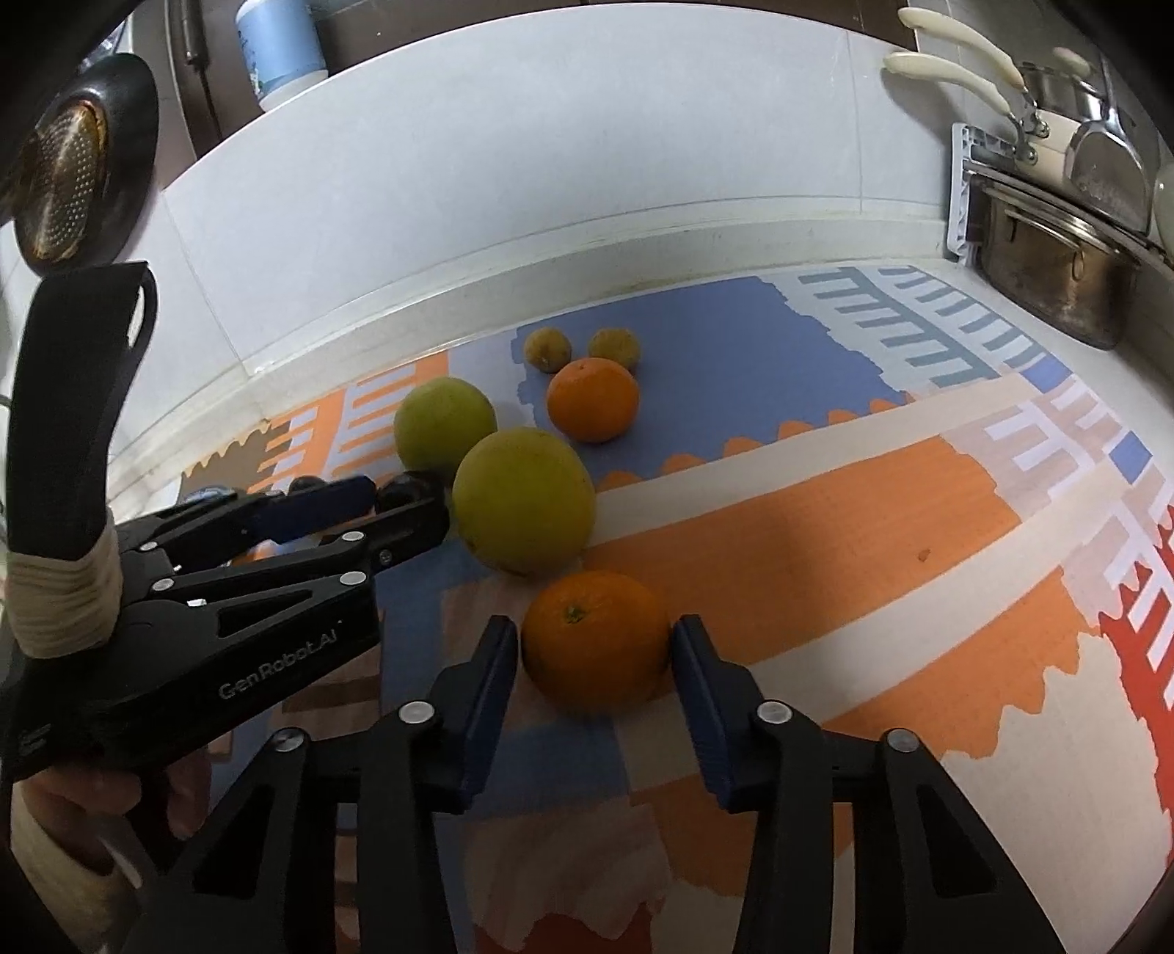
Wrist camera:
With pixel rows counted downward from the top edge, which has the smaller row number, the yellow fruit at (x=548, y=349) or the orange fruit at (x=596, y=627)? the yellow fruit
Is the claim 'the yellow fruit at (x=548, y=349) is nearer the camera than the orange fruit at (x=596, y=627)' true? no
